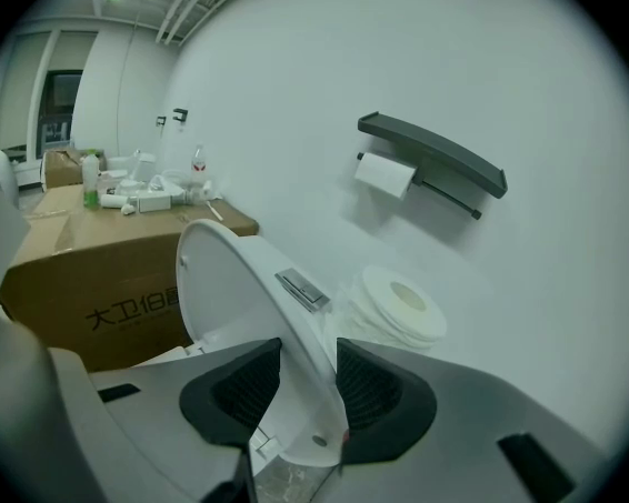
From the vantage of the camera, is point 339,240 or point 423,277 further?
point 339,240

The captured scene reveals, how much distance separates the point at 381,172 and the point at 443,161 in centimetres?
11.1

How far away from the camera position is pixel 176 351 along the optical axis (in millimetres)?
297

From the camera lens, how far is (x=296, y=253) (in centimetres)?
53.1

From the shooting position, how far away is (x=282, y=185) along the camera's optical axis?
1.689 ft

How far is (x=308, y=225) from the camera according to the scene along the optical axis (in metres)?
0.488

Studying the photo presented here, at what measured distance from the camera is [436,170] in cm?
27.8

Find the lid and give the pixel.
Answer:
(252, 302)

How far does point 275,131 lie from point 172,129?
168.1 cm

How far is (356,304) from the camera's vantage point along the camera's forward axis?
14.2 cm

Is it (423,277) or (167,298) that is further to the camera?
(167,298)

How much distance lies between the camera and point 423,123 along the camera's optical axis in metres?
0.277

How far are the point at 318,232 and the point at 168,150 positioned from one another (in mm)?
2000

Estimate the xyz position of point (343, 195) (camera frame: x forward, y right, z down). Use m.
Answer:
(0.415, 0.075, -0.142)

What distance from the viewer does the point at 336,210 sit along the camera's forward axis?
434 mm

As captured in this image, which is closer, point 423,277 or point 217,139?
point 423,277

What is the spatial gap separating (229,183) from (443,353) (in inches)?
38.20

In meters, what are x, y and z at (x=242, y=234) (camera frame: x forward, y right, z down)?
(0.562, -0.253, -0.061)
